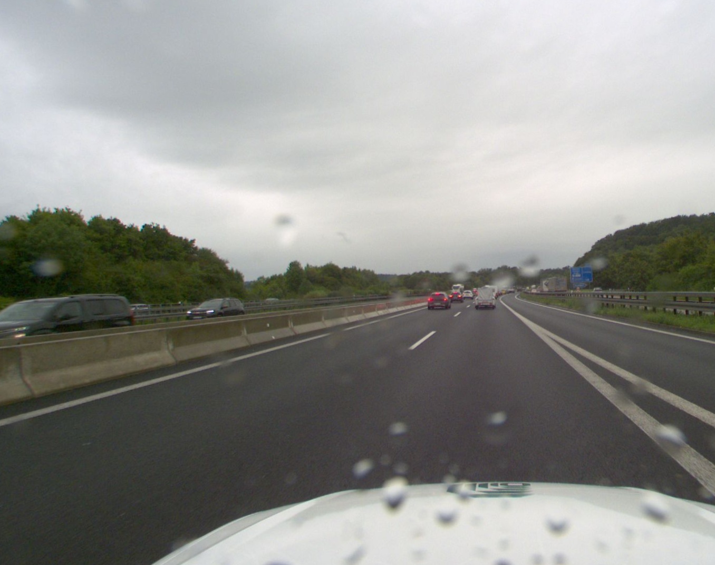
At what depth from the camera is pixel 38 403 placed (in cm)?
877

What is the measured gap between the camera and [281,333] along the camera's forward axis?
1823 centimetres

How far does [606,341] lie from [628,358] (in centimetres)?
381

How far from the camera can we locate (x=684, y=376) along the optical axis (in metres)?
7.68

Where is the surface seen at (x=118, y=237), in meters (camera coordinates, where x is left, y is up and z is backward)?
(30.54, 6.00, -79.47)

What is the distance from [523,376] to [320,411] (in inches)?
148

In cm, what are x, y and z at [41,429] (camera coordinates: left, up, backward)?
(351, -170, -703)

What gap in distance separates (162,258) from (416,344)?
8076cm

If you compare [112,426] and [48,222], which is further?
[48,222]

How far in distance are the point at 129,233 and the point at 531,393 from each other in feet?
273

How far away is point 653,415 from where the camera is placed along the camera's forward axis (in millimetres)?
5380

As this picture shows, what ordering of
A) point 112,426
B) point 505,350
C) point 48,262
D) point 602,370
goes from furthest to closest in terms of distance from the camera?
point 48,262
point 505,350
point 602,370
point 112,426

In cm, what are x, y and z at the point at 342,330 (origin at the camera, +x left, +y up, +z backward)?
(34, -194, -2151)

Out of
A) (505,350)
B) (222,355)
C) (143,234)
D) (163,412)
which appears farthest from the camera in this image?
(143,234)

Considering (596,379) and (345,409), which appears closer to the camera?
(345,409)

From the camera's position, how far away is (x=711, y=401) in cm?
591

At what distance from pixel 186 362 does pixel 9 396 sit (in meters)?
4.22

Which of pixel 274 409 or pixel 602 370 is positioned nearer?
pixel 274 409

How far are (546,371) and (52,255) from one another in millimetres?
58271

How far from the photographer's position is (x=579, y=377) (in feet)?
26.8

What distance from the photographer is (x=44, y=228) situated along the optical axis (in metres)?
59.1

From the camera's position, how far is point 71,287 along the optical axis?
6268 cm

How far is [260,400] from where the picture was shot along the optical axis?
7920mm
